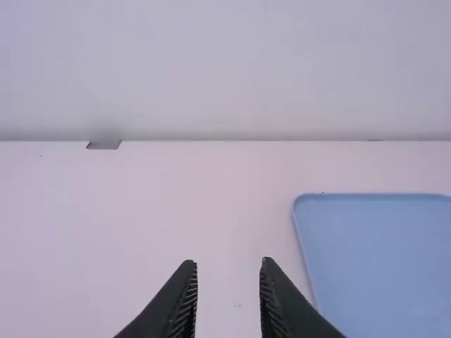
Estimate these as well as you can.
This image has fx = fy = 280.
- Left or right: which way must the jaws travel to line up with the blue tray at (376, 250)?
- From what I can see, right.
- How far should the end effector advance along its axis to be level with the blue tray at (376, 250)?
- 21cm along the approach axis.
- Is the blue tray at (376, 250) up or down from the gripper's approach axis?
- It's down in the gripper's frame.
